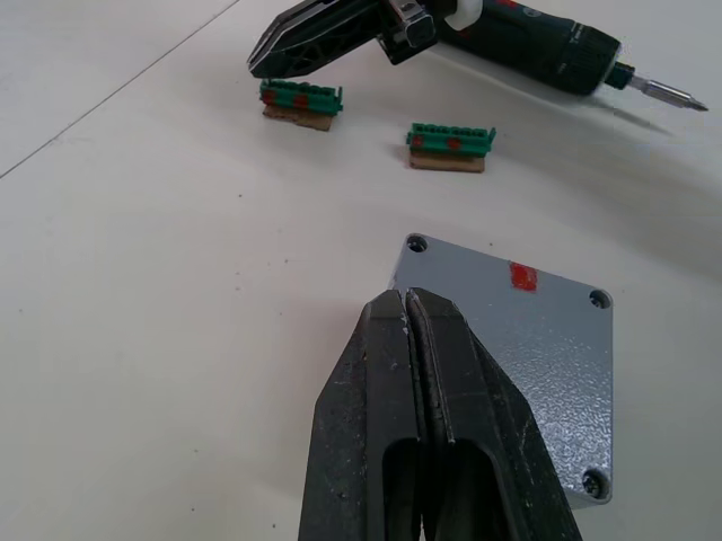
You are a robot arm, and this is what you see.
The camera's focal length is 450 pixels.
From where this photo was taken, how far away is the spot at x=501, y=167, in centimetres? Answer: 26.5 centimetres.
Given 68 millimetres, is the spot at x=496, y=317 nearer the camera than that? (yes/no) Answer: no
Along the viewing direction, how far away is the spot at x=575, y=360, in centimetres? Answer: Looks like 14.2 centimetres.
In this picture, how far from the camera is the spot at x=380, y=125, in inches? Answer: Looks like 10.7 inches.
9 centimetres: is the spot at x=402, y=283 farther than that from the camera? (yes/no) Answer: yes
